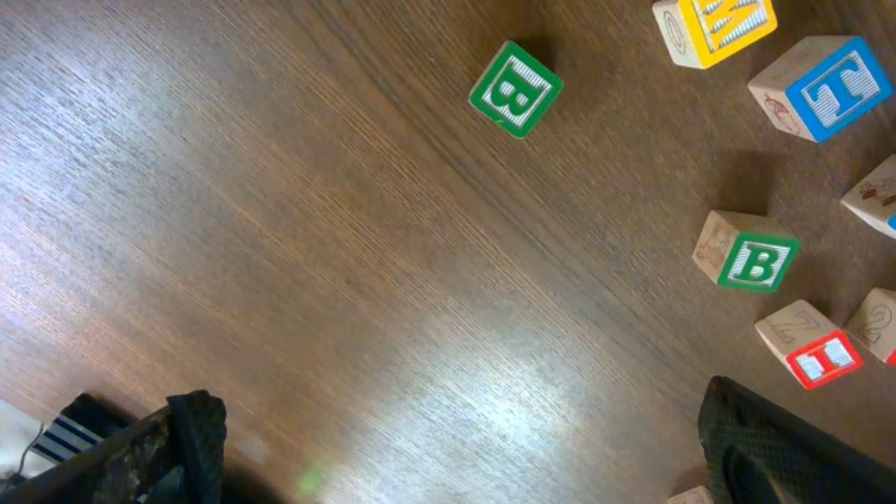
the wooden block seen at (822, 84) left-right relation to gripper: right
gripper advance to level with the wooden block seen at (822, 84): 12.2cm
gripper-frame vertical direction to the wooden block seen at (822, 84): up
